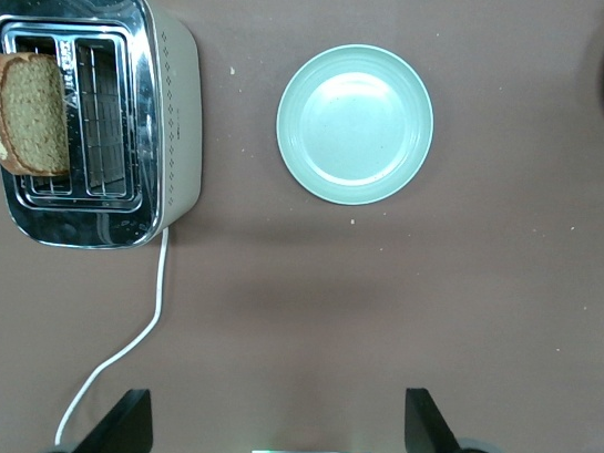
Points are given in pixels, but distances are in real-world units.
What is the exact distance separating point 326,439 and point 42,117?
0.602 metres

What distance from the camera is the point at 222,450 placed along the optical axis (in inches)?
27.37

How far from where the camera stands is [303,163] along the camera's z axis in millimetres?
571

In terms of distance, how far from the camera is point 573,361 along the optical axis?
25.74 inches

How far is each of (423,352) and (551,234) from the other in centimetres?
25.3

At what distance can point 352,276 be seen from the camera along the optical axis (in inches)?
24.46

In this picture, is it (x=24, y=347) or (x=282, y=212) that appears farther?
(x=24, y=347)

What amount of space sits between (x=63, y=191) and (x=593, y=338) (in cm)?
74.3

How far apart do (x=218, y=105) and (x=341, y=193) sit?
198 millimetres

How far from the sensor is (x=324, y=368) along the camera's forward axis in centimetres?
65.8

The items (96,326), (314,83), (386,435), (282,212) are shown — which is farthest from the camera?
(386,435)

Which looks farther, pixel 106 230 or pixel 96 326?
pixel 96 326

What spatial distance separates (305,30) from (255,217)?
0.824ft

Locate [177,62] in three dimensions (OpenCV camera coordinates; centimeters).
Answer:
(-12.9, -17.0, 44.9)

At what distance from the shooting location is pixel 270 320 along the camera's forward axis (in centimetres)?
63.8

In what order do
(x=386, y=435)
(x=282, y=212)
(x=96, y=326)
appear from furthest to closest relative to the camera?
(x=386, y=435)
(x=96, y=326)
(x=282, y=212)

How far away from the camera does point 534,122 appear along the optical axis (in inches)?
22.41

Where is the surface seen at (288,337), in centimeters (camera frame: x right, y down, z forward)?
(-2.0, 16.7, 64.5)

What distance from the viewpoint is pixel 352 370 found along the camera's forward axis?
2.161ft

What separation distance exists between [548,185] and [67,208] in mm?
595

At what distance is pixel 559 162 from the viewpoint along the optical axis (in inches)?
22.92

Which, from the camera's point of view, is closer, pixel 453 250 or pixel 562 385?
pixel 453 250

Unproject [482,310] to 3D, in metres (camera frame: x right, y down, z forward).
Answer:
(0.270, 0.126, 0.634)
